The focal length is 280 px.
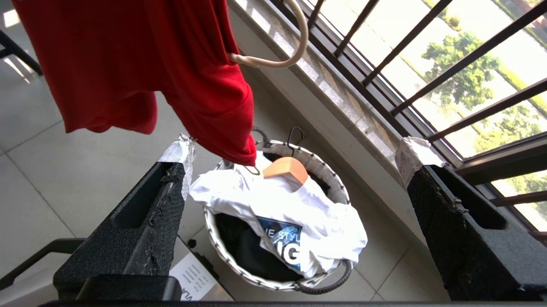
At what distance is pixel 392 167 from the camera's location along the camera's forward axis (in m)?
0.899

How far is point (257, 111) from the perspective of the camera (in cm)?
117.7

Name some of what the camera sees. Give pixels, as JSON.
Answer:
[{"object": "laundry basket", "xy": [329, 178]}]
